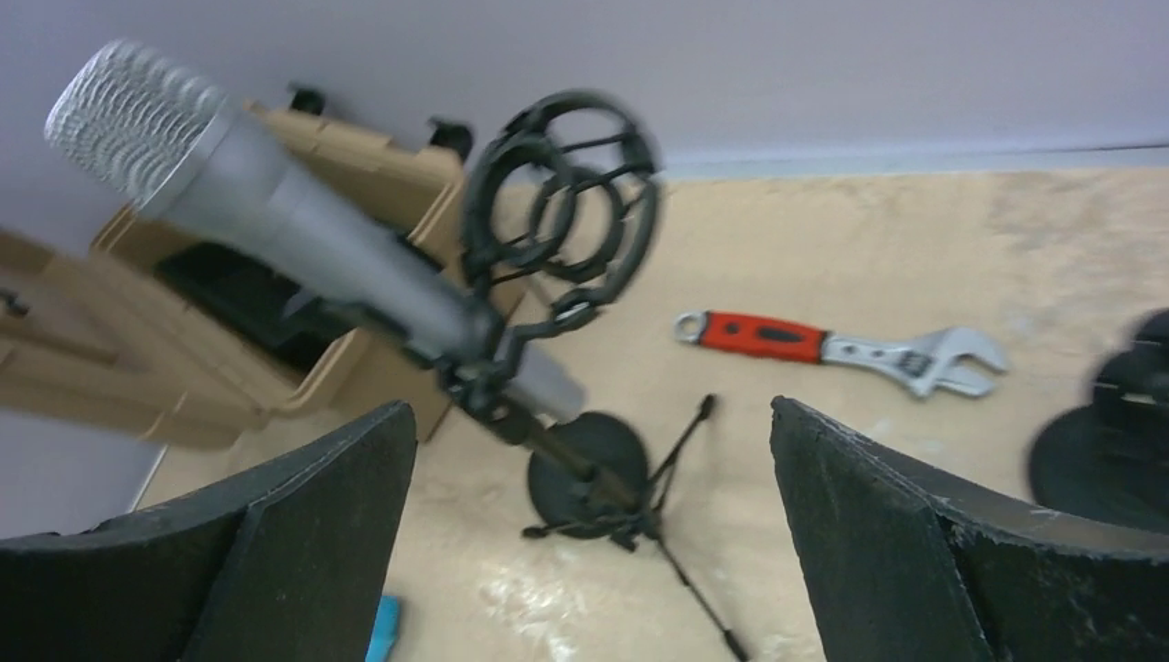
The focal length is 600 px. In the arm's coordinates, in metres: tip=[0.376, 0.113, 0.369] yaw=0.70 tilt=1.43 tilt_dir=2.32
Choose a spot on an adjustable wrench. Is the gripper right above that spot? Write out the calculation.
Adjustable wrench: at (914, 362)
Going straight down, the gripper lands at: (765, 641)
Gap right in the picture ≈ 0.145 m
Gap up in the picture ≈ 0.181 m
Picture right, in the arm's axes = (cos(yaw), sin(yaw)) = (cos(0.70), sin(0.70)) = (0.765, 0.644)
Picture up, in the arm's axes = (-sin(yaw), cos(yaw)) = (-0.644, 0.765)
Move = gap right · picture right + gap up · picture up = 0.145 · (0.765, 0.644) + 0.181 · (-0.644, 0.765) = (-0.006, 0.232) m
Goal = tip + move = (0.376, 0.113) + (-0.006, 0.232) = (0.370, 0.345) m
Distance to move = √((-0.006)² + 0.232²) = 0.232 m
Lined up (within 0.02 m)? 0.232 ≥ 0.02, so no
